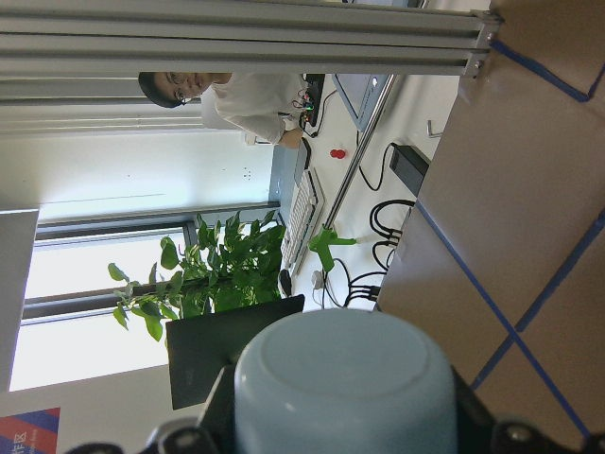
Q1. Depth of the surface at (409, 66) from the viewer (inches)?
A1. 18.4 in.

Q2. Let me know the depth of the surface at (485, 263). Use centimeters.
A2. 53.5 cm.

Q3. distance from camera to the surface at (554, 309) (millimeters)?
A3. 445 mm.

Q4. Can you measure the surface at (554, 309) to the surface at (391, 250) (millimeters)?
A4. 399 mm.

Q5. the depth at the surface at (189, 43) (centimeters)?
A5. 38.3 cm.

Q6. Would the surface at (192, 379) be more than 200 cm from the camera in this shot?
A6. No.

